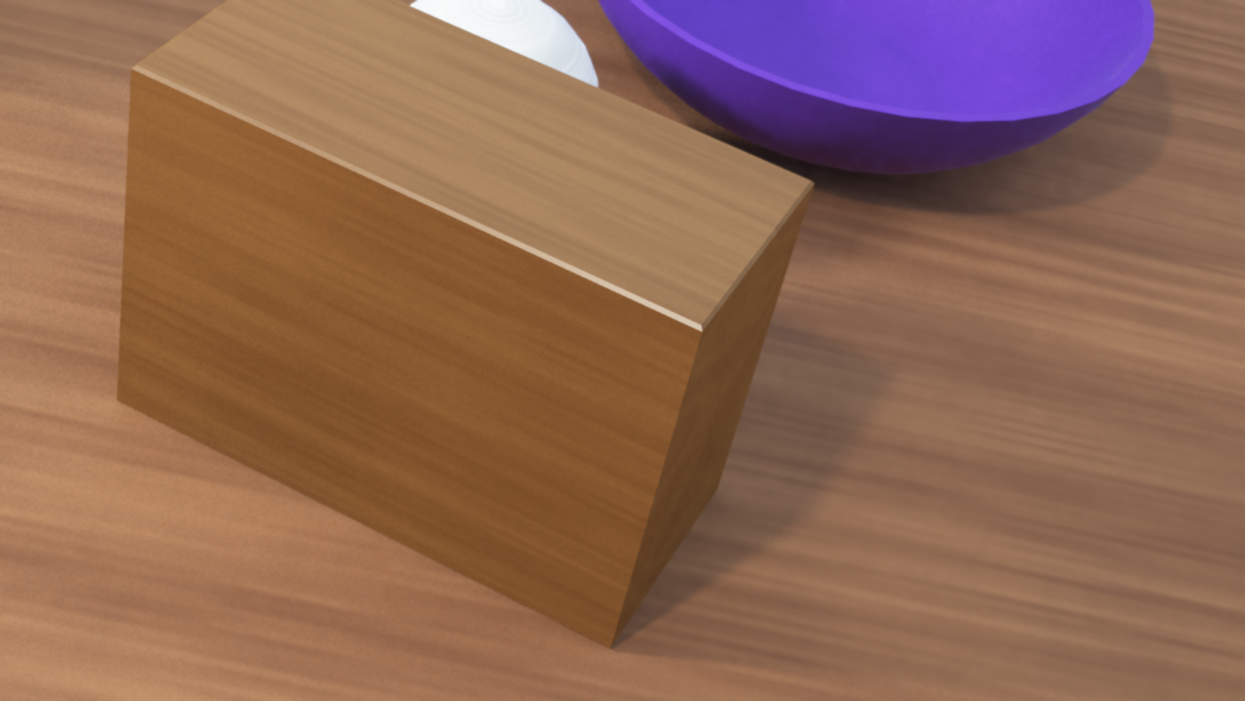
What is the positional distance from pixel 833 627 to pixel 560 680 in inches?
2.39

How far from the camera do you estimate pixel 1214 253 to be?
21.51 inches

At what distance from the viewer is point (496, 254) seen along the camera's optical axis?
1.169 ft

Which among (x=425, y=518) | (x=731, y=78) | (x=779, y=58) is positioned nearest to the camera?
(x=425, y=518)

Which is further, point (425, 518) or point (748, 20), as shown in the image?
point (748, 20)

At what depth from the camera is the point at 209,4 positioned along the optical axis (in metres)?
0.542

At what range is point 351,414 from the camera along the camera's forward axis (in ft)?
1.297

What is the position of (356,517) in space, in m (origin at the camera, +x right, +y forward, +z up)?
(-0.054, 0.411, -0.034)

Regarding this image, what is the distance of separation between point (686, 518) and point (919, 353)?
0.323 ft

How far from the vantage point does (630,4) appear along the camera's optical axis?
49.7 centimetres

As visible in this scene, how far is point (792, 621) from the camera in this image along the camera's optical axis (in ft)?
1.362

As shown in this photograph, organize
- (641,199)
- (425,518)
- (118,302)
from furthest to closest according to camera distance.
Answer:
(118,302), (425,518), (641,199)

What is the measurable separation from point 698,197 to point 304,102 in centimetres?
7.4

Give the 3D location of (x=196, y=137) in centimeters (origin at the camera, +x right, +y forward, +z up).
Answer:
(-7.8, 37.3, 3.9)

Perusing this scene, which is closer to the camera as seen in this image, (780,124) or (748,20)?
(780,124)

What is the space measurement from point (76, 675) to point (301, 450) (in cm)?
6.4

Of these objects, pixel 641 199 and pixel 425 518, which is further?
pixel 425 518

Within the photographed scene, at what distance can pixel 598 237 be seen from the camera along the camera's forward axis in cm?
35.9

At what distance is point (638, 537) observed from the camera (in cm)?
37.9

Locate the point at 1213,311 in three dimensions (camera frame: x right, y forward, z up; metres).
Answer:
(0.153, 0.526, 0.010)

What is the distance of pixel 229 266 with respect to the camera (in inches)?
15.25

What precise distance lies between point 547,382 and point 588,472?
2.0cm

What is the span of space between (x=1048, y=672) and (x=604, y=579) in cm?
9.8
